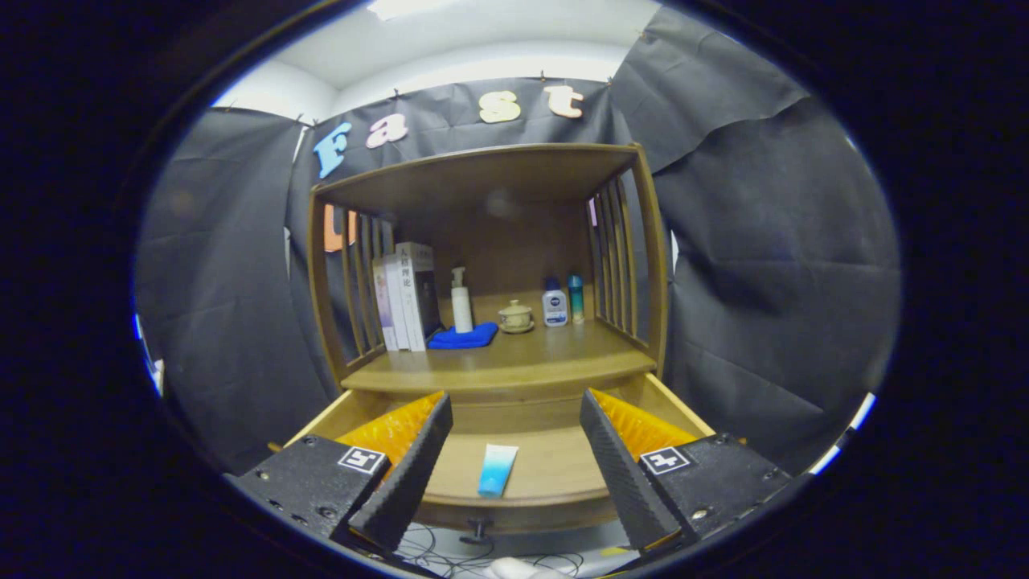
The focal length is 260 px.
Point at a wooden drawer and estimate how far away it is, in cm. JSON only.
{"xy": [563, 481], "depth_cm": 24.0}
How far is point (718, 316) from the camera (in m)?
0.72
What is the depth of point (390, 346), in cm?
53.5
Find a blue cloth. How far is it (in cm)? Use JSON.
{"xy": [448, 340], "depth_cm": 55.3}
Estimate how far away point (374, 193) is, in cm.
41.0
